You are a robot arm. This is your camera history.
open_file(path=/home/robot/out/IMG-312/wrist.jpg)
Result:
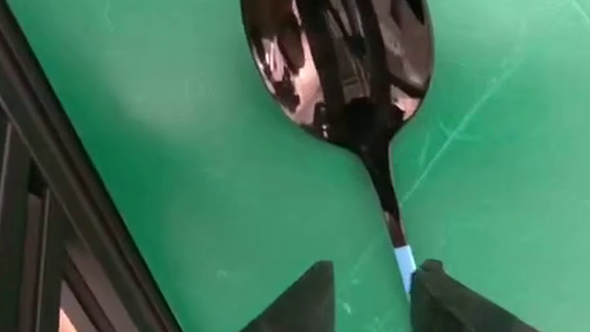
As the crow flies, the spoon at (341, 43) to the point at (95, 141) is 8.9 cm.
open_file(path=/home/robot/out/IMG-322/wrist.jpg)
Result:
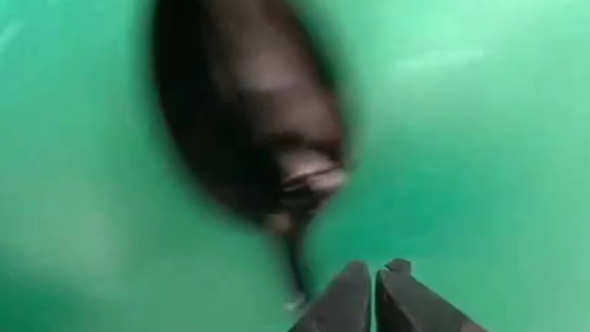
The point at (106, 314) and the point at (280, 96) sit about 9.1 cm from each other.
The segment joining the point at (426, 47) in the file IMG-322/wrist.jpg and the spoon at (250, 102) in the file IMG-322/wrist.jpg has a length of 5.3 cm.
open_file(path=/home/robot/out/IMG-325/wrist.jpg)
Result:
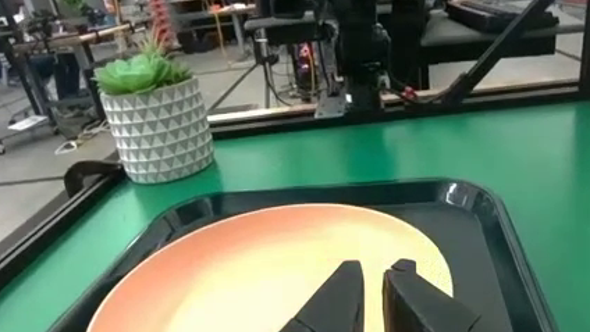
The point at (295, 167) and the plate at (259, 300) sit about 34.3 cm from each other.
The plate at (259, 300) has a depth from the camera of 38.7 cm.
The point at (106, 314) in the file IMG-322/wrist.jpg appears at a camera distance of 14.8 cm.
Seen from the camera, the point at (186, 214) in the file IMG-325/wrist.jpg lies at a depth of 55.5 cm.
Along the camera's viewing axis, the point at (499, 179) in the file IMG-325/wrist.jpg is 56.1 cm out.
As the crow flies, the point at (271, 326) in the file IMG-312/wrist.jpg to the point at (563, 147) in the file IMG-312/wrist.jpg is 14.2 cm.
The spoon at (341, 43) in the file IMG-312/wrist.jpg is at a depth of 13.9 cm.
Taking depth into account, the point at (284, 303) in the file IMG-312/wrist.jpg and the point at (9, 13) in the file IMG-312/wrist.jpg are 12.1 cm apart.
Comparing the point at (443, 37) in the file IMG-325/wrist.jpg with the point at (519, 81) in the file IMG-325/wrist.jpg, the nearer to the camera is the point at (519, 81) in the file IMG-325/wrist.jpg.
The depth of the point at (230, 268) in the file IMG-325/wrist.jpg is 41.4 cm.
